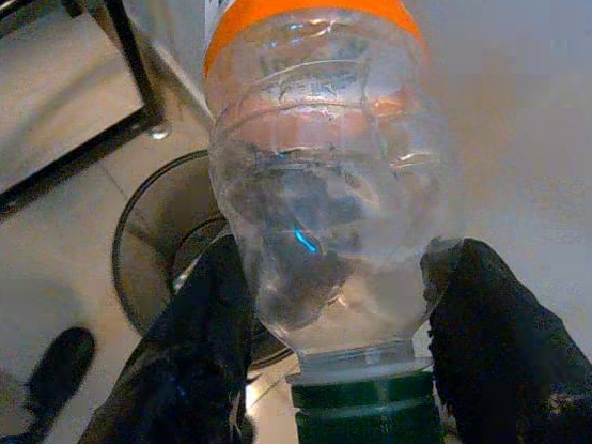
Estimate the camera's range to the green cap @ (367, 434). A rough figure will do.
7 cm
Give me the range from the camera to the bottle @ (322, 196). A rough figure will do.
8 cm
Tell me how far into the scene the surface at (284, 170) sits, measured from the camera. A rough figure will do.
8 cm
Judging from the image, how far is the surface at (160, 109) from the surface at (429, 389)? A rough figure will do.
74 cm
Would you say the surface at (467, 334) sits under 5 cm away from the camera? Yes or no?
no
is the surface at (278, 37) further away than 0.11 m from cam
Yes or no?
no
